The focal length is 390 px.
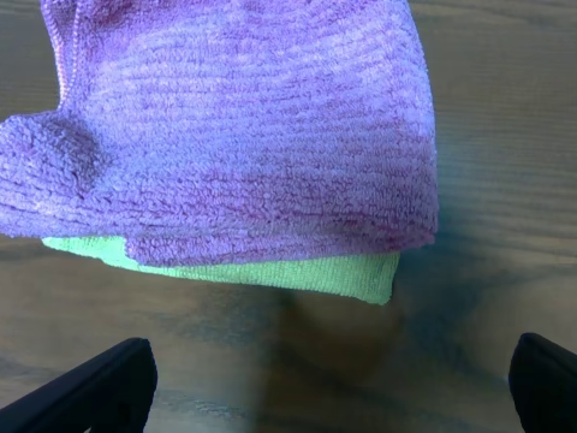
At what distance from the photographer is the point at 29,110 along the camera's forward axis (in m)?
0.270

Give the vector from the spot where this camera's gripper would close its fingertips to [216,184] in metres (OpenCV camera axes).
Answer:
(-0.031, -0.045, 0.038)

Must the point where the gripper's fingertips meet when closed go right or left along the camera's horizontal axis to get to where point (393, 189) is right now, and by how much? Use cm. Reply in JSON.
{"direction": "right", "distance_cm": 3.0}

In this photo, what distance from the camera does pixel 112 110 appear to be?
173mm

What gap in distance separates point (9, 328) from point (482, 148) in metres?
0.271

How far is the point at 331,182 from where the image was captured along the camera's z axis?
0.448 ft

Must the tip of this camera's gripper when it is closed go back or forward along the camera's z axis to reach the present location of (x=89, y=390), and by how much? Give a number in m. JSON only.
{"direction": "back", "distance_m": 0.020}

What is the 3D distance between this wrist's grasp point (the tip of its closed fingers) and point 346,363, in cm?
9.3

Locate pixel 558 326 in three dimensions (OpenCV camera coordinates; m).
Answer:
(0.129, 0.053, 0.174)

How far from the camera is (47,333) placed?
7.94 inches

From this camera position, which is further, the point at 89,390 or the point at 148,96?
the point at 148,96

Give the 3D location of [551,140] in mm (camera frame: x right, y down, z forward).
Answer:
(158, -46, 219)

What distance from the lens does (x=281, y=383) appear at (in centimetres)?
17.9

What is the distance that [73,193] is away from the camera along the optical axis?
5.09 inches

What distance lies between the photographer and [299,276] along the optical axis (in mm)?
173

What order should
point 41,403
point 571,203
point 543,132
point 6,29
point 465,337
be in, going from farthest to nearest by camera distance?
point 6,29 > point 543,132 > point 571,203 > point 465,337 > point 41,403

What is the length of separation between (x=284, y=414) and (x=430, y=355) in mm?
72

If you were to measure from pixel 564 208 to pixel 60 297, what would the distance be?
0.271m

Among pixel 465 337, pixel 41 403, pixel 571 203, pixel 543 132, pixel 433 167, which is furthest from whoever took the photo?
pixel 543 132

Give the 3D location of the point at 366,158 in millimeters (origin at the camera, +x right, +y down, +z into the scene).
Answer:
(30, -22, 145)

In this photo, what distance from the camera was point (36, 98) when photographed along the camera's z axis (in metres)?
0.274

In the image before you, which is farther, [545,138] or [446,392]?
[545,138]

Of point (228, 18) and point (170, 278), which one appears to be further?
point (170, 278)

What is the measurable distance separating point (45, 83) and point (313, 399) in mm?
268

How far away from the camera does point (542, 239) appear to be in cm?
19.3

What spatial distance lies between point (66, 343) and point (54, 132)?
11.0cm

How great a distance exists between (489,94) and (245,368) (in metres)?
0.217
